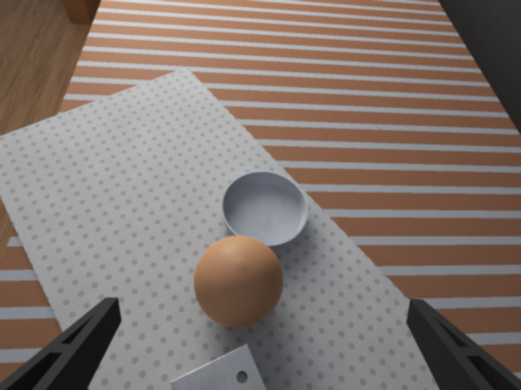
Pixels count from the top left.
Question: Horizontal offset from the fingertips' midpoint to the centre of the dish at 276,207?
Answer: 12.1 cm

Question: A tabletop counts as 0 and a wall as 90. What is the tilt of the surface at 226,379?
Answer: 0°

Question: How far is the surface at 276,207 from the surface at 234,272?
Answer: 11.2 cm

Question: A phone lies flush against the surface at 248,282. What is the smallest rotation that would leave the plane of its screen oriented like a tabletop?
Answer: 23°

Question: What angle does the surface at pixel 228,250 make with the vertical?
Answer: 65°

